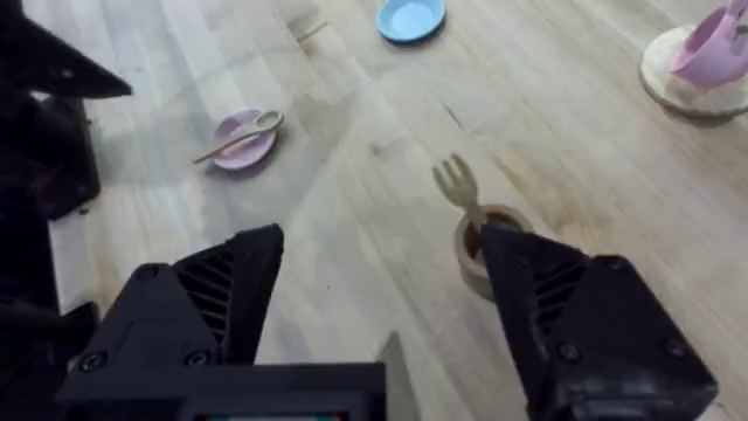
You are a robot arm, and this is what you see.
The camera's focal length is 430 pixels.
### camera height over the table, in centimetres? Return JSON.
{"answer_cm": 35.8}

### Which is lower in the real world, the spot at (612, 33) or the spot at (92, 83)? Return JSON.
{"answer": "spot at (612, 33)"}

